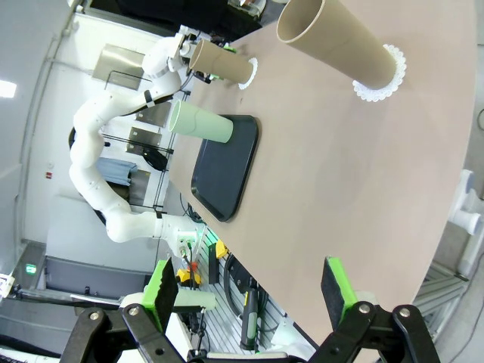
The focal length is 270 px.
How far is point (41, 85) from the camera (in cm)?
303.4
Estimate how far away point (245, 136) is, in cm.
64.6
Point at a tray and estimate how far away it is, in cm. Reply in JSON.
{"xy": [224, 170], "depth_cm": 71.6}
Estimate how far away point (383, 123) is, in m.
0.330
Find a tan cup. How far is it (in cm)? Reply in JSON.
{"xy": [336, 41], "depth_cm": 26.0}
